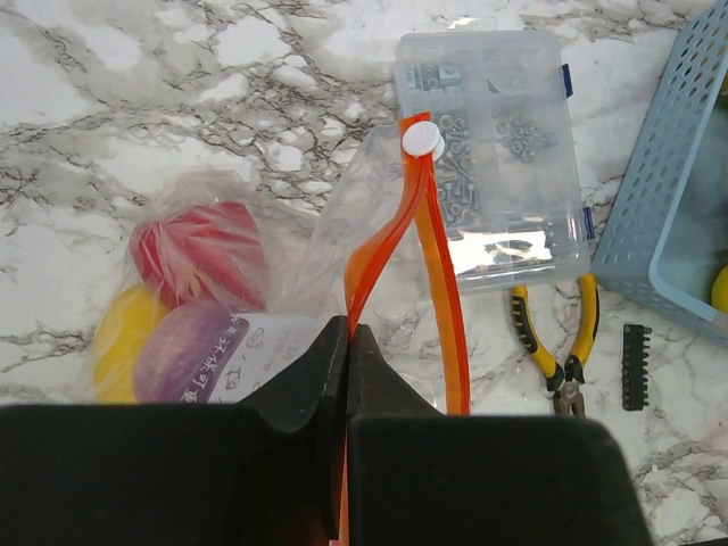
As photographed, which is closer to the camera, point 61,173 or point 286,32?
point 61,173

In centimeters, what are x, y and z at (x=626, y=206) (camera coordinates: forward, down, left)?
(38.4, -6.3, -22.5)

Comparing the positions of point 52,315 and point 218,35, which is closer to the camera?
point 52,315

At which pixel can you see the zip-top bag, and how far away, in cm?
(341, 222), 36.2 cm

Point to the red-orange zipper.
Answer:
(441, 307)

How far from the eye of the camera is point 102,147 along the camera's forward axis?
0.333 meters

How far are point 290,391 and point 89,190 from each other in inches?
12.75

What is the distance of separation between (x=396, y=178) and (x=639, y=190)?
0.208 meters

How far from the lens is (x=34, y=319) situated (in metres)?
0.320

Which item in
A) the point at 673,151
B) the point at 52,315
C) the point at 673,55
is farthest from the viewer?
the point at 673,55

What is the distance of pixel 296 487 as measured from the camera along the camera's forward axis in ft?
0.175

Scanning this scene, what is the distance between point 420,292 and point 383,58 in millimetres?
201

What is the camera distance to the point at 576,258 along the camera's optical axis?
1.180ft

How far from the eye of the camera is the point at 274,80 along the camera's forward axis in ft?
1.176

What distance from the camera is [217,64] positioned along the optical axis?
35.1 cm

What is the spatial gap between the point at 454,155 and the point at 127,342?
0.934 feet

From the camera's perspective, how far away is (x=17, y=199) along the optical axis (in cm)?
32.1

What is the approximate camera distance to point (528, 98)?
0.364 metres

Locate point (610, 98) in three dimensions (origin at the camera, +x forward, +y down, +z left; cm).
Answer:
(41.3, -16.9, -22.8)
